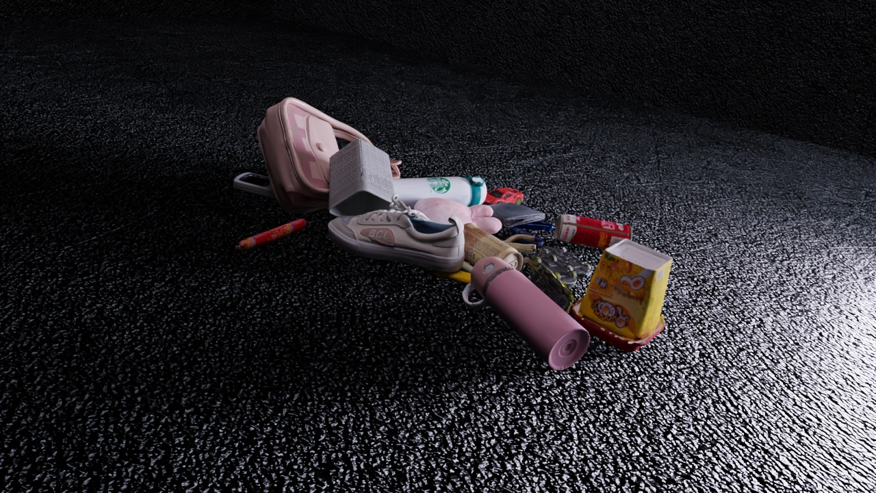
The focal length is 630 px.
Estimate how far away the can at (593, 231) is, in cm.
117.8
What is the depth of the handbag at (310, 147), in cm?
115.6
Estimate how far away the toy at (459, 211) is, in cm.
112.9
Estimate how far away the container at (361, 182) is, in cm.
107.5
